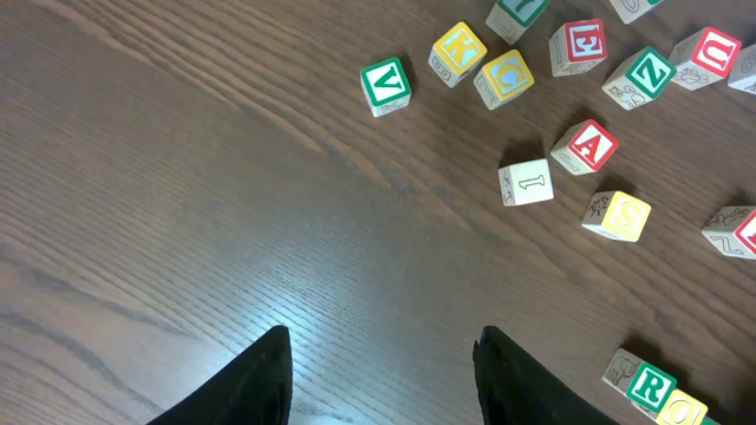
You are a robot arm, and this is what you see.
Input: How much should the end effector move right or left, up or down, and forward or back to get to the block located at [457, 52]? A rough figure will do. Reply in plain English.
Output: Estimate: 0.06 metres right, 0.05 metres up and 0.23 metres forward.
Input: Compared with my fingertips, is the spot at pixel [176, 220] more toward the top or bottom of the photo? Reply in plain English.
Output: The spot at pixel [176, 220] is nearer the top of the photo than the fingertips.
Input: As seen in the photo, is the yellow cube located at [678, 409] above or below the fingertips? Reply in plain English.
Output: In the photo, the yellow cube located at [678, 409] is below the fingertips.
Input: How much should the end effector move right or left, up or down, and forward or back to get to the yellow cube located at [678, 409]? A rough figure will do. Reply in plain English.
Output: Estimate: 0.22 metres right, 0.18 metres down and 0.12 metres forward.
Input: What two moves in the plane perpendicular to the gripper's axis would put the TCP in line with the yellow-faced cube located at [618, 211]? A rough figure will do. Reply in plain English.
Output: Aligning the claw with the yellow-faced cube located at [618, 211] in the gripper's frame takes 0.18 metres right and 0.05 metres down.
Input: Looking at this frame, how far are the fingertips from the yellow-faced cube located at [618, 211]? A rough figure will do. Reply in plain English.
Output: 0.26 metres, roughly.
